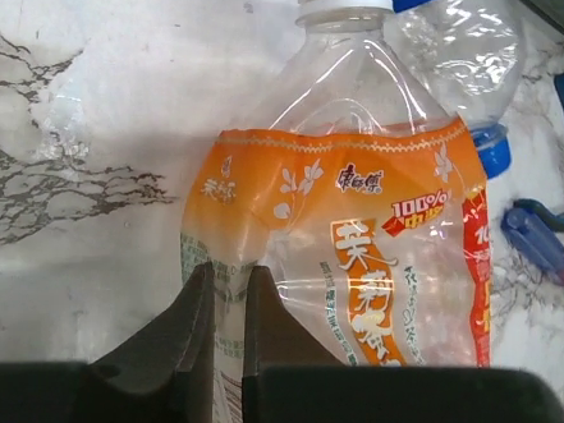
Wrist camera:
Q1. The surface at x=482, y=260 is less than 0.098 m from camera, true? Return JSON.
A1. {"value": false}

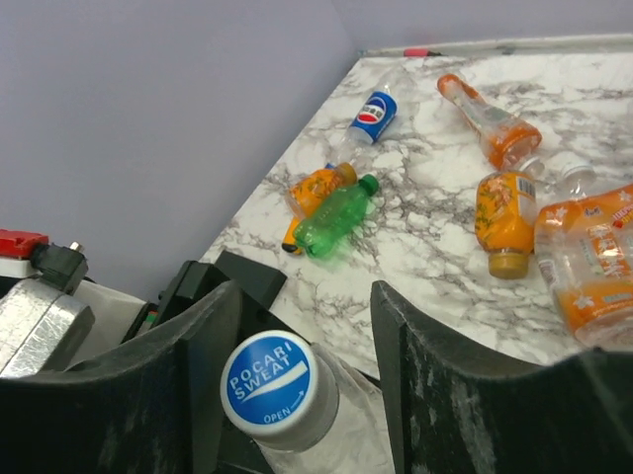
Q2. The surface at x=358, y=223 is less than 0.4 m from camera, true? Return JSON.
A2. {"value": false}

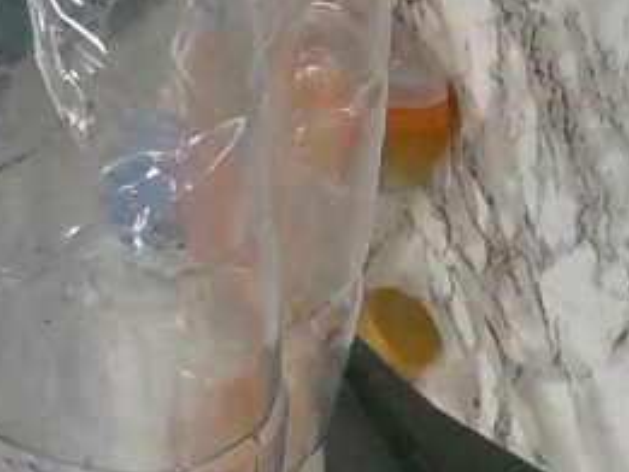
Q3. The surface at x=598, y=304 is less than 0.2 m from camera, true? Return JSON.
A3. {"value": false}

